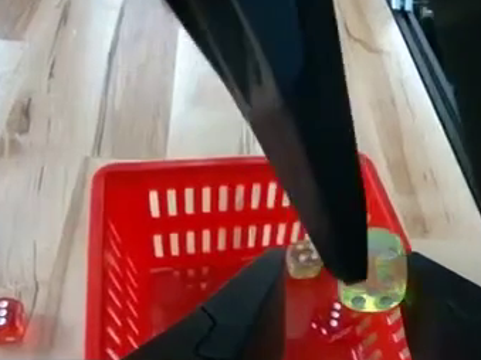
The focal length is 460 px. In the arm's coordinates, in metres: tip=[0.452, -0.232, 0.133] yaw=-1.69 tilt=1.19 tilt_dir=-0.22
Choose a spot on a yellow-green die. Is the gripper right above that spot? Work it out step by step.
Yellow-green die: at (372, 279)
Going straight down, the gripper lands at: (343, 277)
Error right in the image ≈ 0.002 m
Error up in the image ≈ -0.009 m
Image right, in the arm's axes = (cos(yaw), sin(yaw)) = (cos(-1.69), sin(-1.69)) = (-0.119, -0.993)
Image up, in the arm's axes = (-sin(yaw), cos(yaw)) = (0.993, -0.119)
Move = error right · image right + error up · image up = 0.002 · (-0.119, -0.993) + (-0.009) · (0.993, -0.119) = (-0.009, -0.001) m
Goal = tip + move = (0.452, -0.232) + (-0.009, -0.001) = (0.443, -0.233) m
Length of the move = √((-0.009)² + (-0.001)²) = 0.009 m
Lined up (within 0.02 m)? 0.009 < 0.02, so yes
